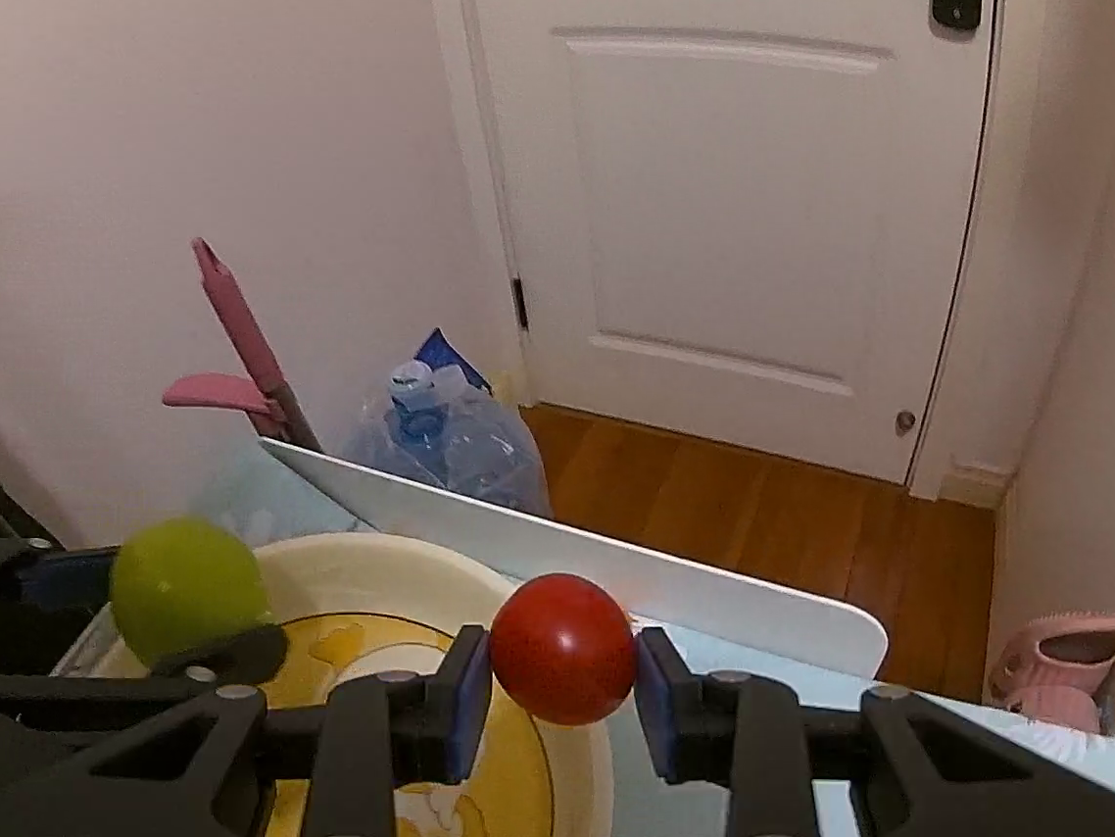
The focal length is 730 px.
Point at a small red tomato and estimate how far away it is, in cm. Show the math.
Pixel: (560, 640)
Opposite edges: (511, 597), (618, 704)
Apparent size = sqrt((618 - 511)**2 + (704 - 597)**2) = 151 px
Physical size ~ 2.9 cm
Depth = focal length * physical size / apparent size = 730 * 2.9 / 151 = 14.0 cm
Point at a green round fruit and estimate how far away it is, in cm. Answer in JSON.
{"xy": [185, 582], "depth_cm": 19.0}
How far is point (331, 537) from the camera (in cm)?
26.7
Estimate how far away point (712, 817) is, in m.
0.211
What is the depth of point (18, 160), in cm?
50.1
